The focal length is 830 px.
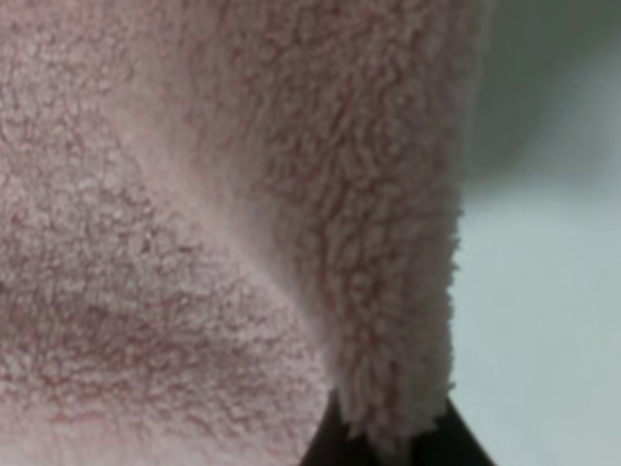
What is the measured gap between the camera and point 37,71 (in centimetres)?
17.0

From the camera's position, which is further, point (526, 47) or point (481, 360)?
point (481, 360)

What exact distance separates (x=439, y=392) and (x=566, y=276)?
0.10 metres

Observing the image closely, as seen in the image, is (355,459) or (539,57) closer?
(355,459)

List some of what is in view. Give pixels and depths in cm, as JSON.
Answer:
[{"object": "towel", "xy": [391, 385], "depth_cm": 10.4}]

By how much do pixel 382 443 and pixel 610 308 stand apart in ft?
0.39

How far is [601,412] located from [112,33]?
15.0cm

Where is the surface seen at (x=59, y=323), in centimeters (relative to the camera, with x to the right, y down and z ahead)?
(-5.3, 1.9, 18.0)

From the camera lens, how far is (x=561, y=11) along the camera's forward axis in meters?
0.17

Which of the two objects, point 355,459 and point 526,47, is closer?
point 355,459

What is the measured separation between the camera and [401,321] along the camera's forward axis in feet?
0.34

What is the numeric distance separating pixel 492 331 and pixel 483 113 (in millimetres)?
55

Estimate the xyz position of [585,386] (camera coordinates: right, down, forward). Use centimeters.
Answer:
(7.0, 3.9, 21.0)

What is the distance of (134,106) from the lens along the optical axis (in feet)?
0.55

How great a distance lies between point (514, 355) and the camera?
0.21 metres

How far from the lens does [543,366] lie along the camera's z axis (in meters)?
0.21

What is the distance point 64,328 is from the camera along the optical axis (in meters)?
0.18

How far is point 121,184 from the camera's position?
0.17 metres
